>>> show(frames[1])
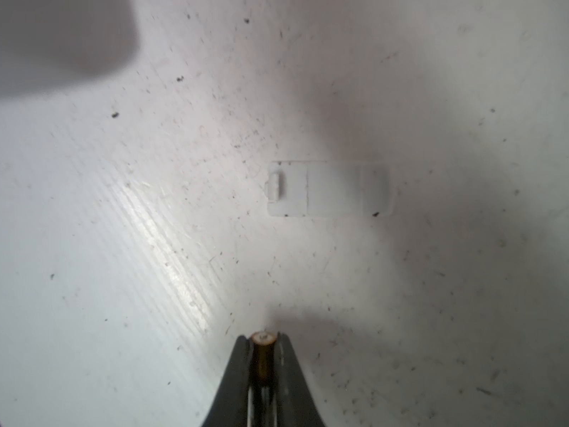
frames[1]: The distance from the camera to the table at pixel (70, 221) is 11 centimeters.
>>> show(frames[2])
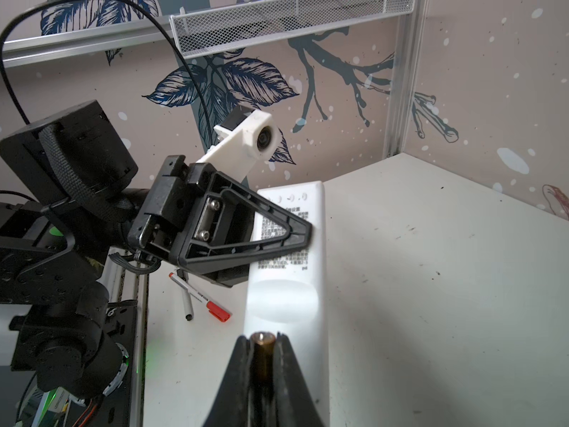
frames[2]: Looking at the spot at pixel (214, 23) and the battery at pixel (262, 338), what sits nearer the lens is the battery at pixel (262, 338).
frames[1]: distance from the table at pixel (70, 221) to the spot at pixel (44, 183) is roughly 2 centimeters
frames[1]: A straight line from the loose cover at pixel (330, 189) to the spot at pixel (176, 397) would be 12 centimeters long.
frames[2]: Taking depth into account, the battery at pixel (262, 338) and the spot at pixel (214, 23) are 49 centimeters apart.
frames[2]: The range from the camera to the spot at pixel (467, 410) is 26 centimeters.
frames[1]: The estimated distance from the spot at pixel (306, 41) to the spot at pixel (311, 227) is 9 centimeters.
